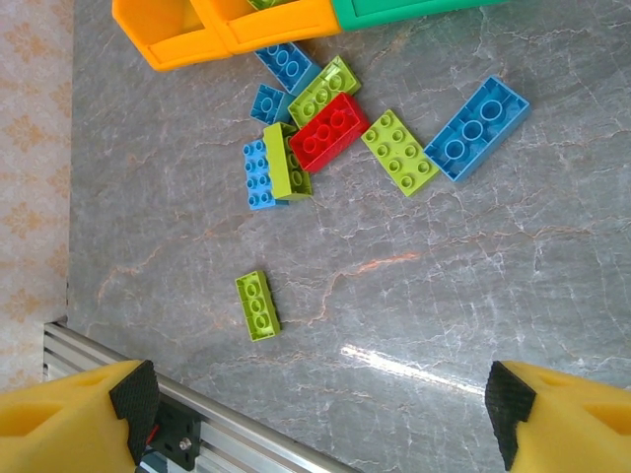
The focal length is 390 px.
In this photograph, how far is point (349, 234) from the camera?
329mm

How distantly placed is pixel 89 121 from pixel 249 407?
470 mm

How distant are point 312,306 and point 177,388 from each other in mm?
232

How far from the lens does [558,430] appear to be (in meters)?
0.067

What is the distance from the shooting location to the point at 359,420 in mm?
328

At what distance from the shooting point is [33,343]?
2.157 feet

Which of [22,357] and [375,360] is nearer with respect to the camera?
[375,360]

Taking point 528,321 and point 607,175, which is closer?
point 607,175

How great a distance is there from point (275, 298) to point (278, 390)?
9.1 cm

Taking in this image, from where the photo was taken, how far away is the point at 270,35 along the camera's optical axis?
32.6cm

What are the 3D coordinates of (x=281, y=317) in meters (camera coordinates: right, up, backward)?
(-0.037, -0.082, -0.372)

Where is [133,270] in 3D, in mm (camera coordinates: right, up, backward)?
(-248, -50, -511)

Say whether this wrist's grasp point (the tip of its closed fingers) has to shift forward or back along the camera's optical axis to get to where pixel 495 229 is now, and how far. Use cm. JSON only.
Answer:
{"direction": "forward", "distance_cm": 17.2}

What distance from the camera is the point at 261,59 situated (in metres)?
0.347

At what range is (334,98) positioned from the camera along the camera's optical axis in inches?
12.03

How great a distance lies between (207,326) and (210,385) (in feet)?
0.220

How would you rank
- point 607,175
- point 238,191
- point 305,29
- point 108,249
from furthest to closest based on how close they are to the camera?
point 108,249, point 238,191, point 305,29, point 607,175

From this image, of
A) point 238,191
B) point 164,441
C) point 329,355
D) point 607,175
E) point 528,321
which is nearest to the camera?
point 607,175

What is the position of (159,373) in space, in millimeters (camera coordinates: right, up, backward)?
(-204, -179, -486)

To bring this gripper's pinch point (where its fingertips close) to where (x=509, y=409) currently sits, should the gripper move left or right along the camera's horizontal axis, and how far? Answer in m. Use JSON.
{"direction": "right", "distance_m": 0.041}

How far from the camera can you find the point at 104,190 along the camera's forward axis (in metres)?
0.548

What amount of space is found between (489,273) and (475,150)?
85 mm

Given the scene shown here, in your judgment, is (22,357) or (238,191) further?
(22,357)

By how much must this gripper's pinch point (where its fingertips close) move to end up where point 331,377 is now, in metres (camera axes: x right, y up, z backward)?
(0.010, -0.094, -0.249)

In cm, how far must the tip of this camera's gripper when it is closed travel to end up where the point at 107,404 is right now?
4.6

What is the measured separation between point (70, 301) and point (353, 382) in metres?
0.517

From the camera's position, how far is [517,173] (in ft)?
0.842
